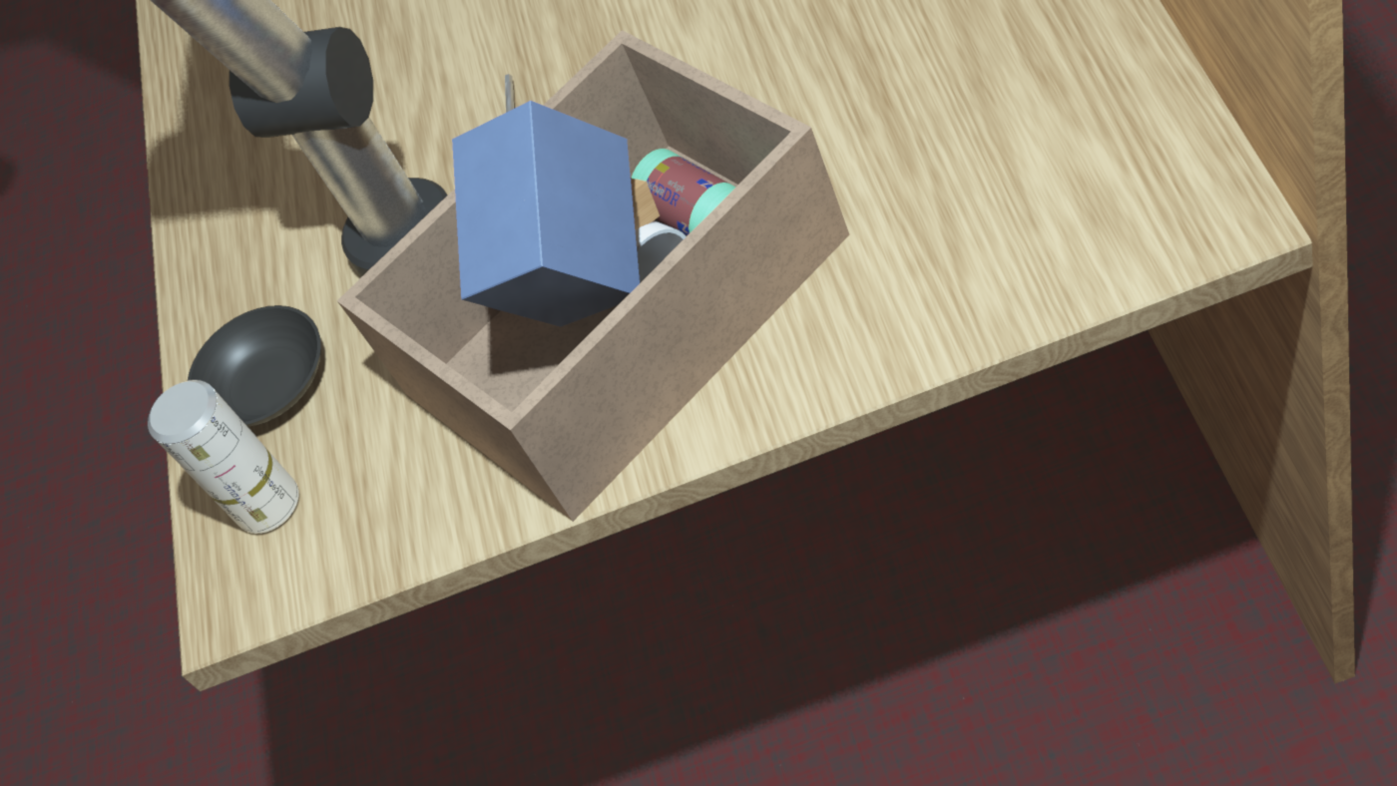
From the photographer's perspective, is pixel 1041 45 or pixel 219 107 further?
pixel 219 107

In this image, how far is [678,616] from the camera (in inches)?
79.66

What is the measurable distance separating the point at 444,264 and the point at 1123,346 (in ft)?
3.16

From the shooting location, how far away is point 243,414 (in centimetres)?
143.7

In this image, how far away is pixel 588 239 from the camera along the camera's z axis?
4.078 feet

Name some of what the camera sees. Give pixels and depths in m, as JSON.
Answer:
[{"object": "can", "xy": [223, 456], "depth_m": 1.292}, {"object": "bowl", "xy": [260, 361], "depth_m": 1.466}]

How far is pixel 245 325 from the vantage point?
146.9 cm

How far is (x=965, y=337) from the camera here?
128.3 cm

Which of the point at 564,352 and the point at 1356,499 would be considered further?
the point at 1356,499

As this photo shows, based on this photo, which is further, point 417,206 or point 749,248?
point 417,206

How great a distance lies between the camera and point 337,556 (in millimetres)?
1336

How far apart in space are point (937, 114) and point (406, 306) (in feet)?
1.41

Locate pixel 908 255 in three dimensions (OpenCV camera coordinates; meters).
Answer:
(0.154, -0.100, 1.339)

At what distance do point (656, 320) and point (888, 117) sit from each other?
0.971 ft

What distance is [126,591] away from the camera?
2.28m

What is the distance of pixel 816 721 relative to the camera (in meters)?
1.90

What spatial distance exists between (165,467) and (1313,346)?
1.55 m

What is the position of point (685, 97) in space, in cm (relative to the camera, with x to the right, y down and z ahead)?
(-1.0, -22.1, 136.9)
